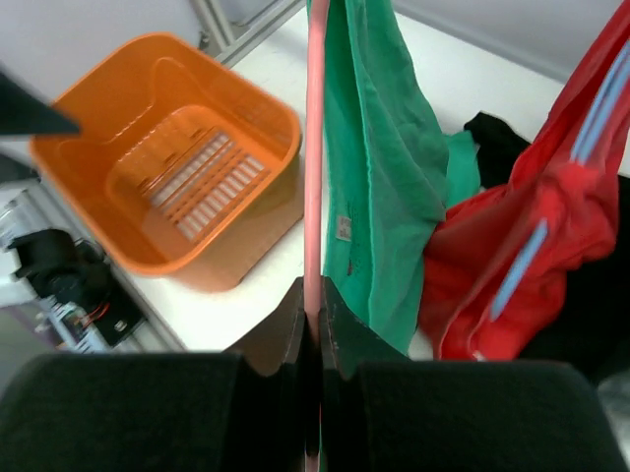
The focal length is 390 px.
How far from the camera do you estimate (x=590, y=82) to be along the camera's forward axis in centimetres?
35.6

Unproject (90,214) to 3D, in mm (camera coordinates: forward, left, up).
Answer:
(483, 287, 33)

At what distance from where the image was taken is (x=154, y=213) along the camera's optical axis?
642 mm

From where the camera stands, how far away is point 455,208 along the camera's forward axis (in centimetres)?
50.9

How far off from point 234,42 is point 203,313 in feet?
1.737

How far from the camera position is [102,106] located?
621 millimetres

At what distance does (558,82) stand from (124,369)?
0.770m

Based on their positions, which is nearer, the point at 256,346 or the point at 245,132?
the point at 256,346

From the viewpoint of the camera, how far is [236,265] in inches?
20.51

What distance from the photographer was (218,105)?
0.666 metres

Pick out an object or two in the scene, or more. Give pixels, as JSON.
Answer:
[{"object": "pink hanger", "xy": [315, 147]}]

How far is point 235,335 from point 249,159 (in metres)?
0.291

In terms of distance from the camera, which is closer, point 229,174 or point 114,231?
point 114,231

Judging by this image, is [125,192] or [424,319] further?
[125,192]

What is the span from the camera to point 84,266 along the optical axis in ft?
1.714

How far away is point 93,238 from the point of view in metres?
0.663

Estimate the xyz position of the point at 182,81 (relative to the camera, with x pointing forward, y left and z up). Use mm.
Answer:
(661, 231, 277)

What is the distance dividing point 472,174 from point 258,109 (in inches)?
12.73
